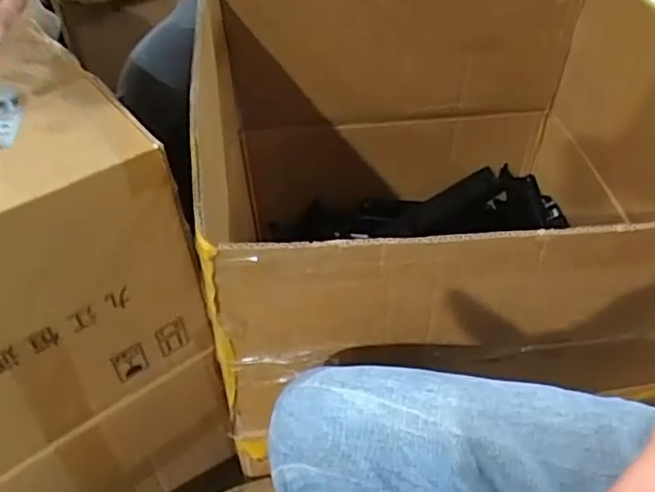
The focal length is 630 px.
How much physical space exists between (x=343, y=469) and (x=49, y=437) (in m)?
0.360

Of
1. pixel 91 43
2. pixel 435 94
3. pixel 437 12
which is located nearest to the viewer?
pixel 437 12

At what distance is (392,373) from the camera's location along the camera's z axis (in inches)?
17.98

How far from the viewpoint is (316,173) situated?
1116 mm

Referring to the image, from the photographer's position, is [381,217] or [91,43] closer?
[381,217]

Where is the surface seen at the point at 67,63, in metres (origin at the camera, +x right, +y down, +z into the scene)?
(-0.245, -0.174, 0.638)

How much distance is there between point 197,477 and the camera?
84.7 cm

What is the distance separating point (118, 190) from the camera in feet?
1.758

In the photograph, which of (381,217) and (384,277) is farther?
(381,217)

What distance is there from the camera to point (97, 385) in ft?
2.131

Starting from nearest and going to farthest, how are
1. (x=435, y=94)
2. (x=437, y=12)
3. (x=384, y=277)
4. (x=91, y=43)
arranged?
1. (x=384, y=277)
2. (x=437, y=12)
3. (x=435, y=94)
4. (x=91, y=43)

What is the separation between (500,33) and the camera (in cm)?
88.1

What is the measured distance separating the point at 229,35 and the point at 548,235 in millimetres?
599

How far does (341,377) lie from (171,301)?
0.807 feet

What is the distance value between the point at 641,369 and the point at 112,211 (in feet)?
1.740

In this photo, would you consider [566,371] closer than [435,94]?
Yes

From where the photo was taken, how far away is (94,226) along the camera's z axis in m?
0.544

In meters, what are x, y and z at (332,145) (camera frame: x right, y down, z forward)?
(0.011, -0.169, 1.070)

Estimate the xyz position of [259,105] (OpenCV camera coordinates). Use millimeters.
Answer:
(-103, -218, 1004)

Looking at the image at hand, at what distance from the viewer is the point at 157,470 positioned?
0.801 meters

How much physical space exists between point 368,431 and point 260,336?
150mm

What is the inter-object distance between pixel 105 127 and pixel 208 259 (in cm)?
16.7

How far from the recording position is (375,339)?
1.788ft
